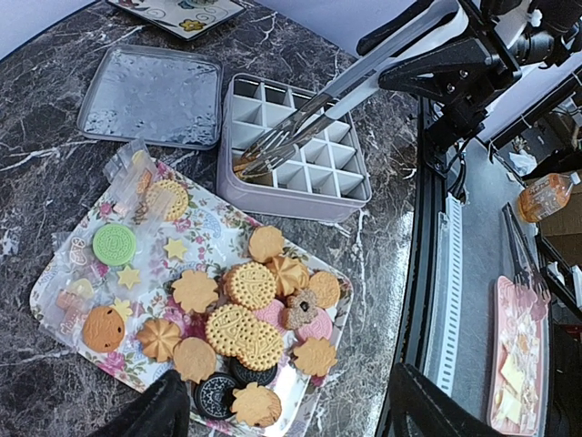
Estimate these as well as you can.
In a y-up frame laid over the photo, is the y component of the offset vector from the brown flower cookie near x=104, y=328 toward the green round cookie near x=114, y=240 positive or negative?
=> positive
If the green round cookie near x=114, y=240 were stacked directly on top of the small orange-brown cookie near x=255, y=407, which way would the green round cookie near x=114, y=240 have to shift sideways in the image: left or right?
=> right
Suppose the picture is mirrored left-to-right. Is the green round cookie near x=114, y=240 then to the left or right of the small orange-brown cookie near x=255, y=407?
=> right
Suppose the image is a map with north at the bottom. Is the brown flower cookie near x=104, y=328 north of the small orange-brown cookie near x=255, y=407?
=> no
